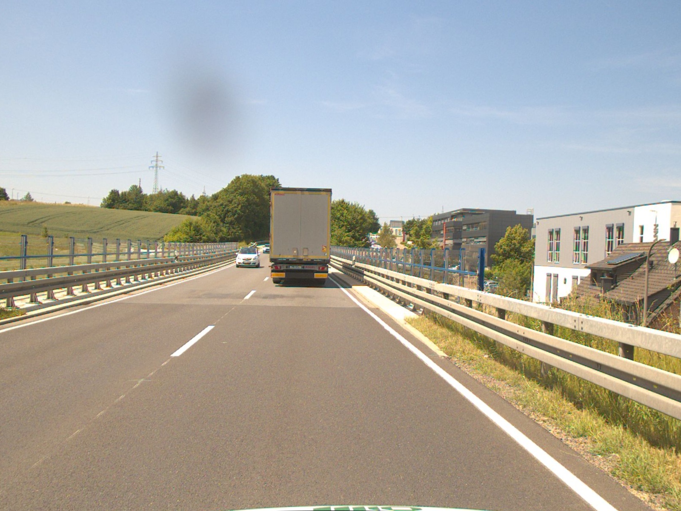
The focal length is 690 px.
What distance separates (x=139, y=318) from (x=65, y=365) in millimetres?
6316

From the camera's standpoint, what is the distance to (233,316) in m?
16.1

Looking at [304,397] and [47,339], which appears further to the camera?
[47,339]

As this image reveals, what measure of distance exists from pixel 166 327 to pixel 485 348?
6.44m

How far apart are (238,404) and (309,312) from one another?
10735 millimetres

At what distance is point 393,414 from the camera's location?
6.64 metres

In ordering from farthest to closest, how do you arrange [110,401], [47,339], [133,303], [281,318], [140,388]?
[133,303] > [281,318] > [47,339] > [140,388] > [110,401]

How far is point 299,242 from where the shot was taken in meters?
28.1

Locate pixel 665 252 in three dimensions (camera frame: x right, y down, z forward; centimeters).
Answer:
(2126, -19, 4531)

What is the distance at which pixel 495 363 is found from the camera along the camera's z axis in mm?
9584

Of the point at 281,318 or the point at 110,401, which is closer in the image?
the point at 110,401

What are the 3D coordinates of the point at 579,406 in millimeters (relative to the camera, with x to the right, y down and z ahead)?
(2440, 1467, 7066)

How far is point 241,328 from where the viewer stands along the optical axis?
44.8ft

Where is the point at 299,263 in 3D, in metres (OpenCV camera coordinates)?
(-1.92, 0.36, 31.61)

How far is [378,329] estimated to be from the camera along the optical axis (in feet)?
45.7

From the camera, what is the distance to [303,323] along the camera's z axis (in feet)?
48.5

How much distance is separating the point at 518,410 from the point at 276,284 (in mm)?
24146

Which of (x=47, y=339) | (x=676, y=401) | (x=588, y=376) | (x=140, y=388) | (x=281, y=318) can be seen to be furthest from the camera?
(x=281, y=318)

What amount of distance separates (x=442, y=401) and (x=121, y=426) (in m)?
3.25

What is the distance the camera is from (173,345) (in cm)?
1113

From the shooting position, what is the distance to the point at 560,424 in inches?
252

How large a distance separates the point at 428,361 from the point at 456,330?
272cm

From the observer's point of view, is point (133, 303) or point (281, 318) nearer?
point (281, 318)
